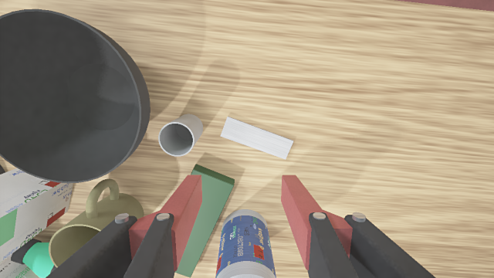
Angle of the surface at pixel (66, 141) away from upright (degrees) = 39
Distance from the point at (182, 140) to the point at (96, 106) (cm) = 11
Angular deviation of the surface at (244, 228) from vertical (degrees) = 0
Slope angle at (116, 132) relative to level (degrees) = 38
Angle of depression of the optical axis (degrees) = 75
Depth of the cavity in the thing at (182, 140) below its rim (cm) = 6
